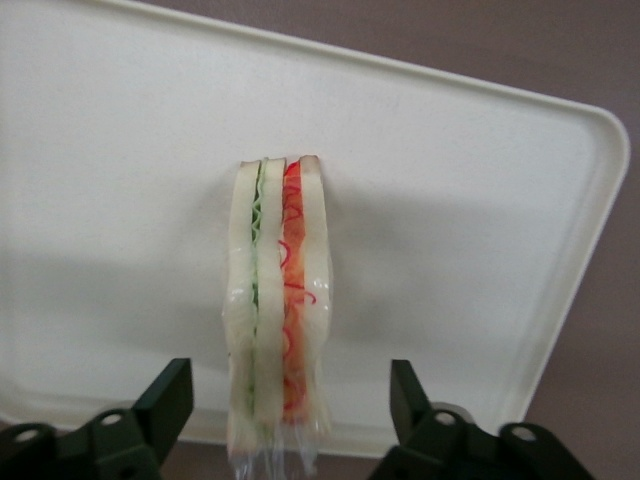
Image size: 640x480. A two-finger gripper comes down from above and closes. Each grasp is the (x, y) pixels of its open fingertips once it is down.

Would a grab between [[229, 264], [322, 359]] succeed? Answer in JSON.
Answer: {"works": false, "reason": "finger_hits_object"}

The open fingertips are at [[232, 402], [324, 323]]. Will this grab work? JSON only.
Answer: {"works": false, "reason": "slips"}

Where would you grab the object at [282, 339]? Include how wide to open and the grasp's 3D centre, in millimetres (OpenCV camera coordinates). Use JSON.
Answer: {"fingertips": [[205, 301], [350, 294]], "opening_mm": 71, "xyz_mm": [-21, 26, 190]}

